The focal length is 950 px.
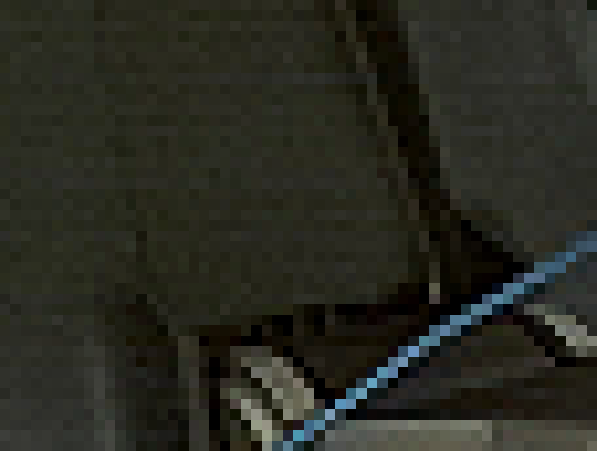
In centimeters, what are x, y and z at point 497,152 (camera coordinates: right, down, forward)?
(11.5, -4.3, 57.2)

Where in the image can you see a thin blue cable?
(445, 330)

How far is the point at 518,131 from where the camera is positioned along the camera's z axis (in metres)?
0.58

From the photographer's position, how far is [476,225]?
0.55 meters

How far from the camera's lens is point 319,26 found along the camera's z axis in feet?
1.93

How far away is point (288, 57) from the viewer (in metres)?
0.57

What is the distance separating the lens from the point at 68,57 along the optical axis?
18.05 inches

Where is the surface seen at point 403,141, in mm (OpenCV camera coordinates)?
(61, -50, 571)

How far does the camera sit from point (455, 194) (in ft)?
1.80

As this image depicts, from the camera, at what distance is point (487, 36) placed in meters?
0.59

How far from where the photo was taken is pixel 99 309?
432 millimetres

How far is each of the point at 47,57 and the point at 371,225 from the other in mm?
207

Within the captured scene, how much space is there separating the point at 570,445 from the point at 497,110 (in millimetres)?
322

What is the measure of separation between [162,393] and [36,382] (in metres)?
0.06
